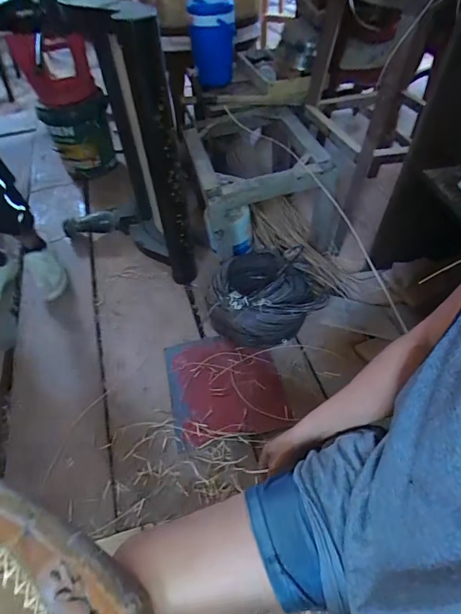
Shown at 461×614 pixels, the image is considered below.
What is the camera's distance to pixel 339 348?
1.102 m

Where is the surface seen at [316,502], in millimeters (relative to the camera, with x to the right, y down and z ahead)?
(99, 227, 435)

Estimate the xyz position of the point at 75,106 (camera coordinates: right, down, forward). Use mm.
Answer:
(-592, -768, 1432)

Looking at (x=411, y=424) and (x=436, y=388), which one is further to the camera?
(x=411, y=424)

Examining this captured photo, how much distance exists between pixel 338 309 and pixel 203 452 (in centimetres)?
53.0

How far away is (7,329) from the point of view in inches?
48.41

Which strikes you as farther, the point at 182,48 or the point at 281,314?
the point at 182,48

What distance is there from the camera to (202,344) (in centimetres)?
112.1

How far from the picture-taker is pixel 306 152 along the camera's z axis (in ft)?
3.707

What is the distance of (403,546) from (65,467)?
818mm

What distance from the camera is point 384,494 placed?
1.263 ft

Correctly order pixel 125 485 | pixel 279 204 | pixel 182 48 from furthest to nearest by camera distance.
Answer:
pixel 182 48 → pixel 279 204 → pixel 125 485

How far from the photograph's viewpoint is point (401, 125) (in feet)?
5.536

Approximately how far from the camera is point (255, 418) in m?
0.966

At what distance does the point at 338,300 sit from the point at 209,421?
489mm

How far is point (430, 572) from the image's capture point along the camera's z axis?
0.989 feet

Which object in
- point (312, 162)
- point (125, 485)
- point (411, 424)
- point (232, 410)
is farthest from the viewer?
point (312, 162)

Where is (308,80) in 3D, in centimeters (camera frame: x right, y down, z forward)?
(26.8, -77.6, 128.3)

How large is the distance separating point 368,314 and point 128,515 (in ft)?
2.623

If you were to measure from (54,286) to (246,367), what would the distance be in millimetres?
648

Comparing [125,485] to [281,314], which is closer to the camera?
[125,485]

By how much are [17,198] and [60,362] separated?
0.463 m

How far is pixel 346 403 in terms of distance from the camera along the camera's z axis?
52.5 cm
